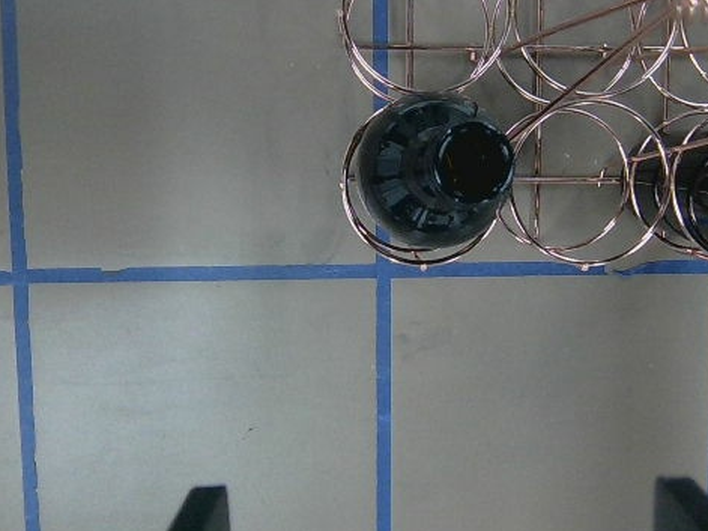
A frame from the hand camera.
the bottle at (436, 164) fingertip range	101 millimetres.
